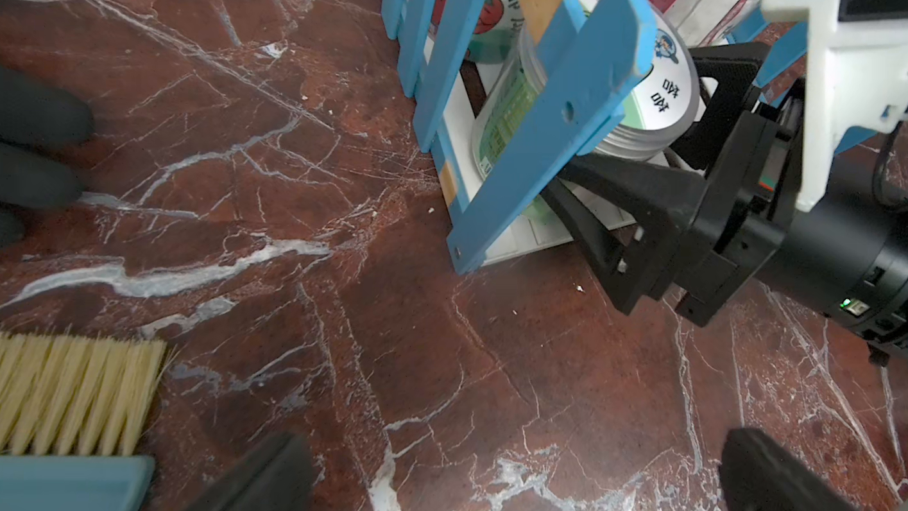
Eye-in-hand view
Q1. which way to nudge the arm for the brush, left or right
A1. Left for the brush.

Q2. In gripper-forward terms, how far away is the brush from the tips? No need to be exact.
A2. Still 5 cm.

